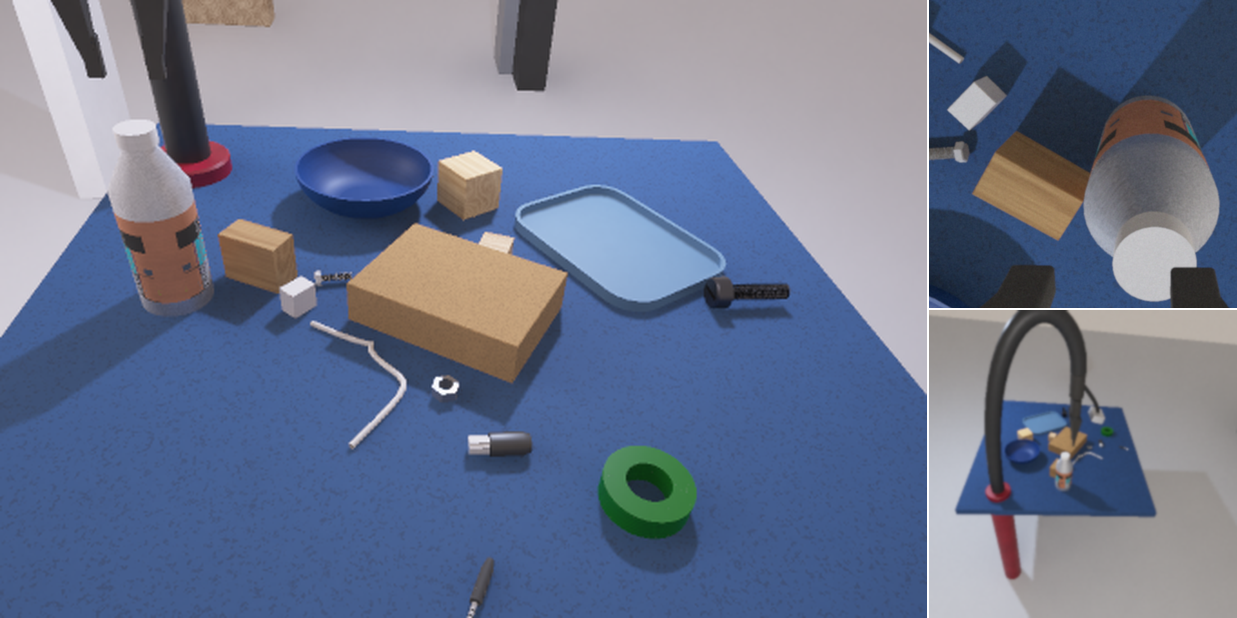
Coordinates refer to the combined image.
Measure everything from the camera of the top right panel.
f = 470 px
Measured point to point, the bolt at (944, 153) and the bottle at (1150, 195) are 18.8cm apart.
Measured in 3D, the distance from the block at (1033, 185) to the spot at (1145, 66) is 10.4cm.
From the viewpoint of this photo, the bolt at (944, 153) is 32.9cm away.
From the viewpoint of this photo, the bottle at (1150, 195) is 18.4cm away.
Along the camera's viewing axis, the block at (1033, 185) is 28.6cm out.
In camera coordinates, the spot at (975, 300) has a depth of 37.4cm.
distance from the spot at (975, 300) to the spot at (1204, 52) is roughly 25.1cm
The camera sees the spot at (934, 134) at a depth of 33.6cm.
